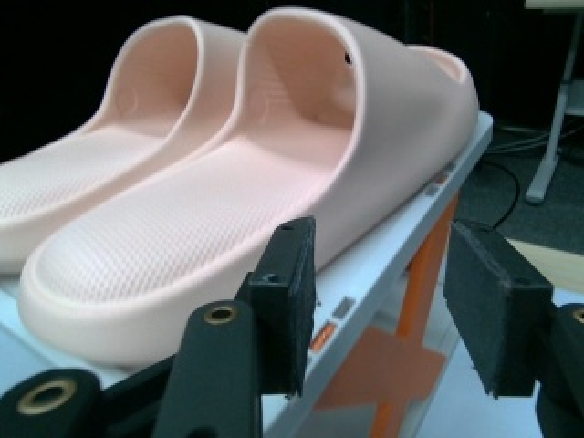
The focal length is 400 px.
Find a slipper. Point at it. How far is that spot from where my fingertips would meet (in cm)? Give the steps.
Where the fingertips would meet: pixel (374, 242), depth ~ 11.2 cm
Slipper: pixel (185, 225), depth ~ 13.4 cm
Ahead = object depth - fingertip depth = 13.4 - 11.2 = 2.2 cm
Right of the fingertips ~ -6.2 cm
Down from the fingertips ~ -0.4 cm
Total distance = sqrt(ahead**2 + right**2 + down**2) = sqrt(2.2**2 + (-6.2)**2 + (-0.4)**2) = 6.6 cm
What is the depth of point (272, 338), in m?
0.073
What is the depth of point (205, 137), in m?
0.212
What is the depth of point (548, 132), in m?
2.006
